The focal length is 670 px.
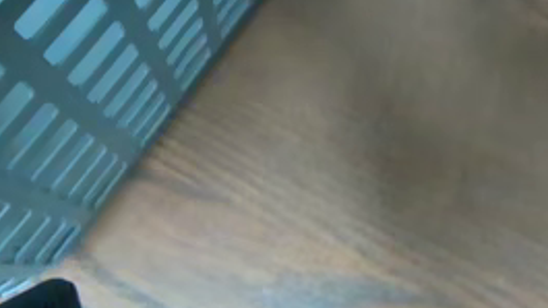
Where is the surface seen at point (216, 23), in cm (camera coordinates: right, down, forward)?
(-2.9, -6.7, 35.0)

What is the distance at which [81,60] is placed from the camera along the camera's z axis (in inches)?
9.83

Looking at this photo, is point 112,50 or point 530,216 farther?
point 530,216

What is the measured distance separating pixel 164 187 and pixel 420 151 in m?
0.151

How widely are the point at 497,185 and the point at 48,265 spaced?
0.247 m

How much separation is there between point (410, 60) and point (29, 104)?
24.4 cm

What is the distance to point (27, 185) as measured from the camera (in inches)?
10.94

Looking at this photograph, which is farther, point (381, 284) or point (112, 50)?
point (381, 284)

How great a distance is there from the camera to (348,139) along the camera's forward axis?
1.328 ft

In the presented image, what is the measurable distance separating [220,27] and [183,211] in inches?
4.33

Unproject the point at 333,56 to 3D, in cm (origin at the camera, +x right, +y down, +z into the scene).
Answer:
(3.8, -6.1, 41.7)

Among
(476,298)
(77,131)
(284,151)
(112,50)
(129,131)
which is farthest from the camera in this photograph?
(284,151)

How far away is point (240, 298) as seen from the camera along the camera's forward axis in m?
0.390

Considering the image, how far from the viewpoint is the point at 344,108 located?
41.0 cm

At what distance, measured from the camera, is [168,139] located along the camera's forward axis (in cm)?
41.6

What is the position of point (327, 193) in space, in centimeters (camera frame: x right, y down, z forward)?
(3.3, 2.3, 39.9)

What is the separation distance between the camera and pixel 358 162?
1.315 ft

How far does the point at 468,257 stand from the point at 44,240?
0.721 feet

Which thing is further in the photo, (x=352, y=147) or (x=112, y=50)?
(x=352, y=147)

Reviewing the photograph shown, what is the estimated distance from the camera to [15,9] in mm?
193

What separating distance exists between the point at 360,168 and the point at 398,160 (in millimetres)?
23

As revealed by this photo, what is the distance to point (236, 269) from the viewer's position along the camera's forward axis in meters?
0.394

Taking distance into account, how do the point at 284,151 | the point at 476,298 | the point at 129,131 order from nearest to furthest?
the point at 129,131 → the point at 476,298 → the point at 284,151
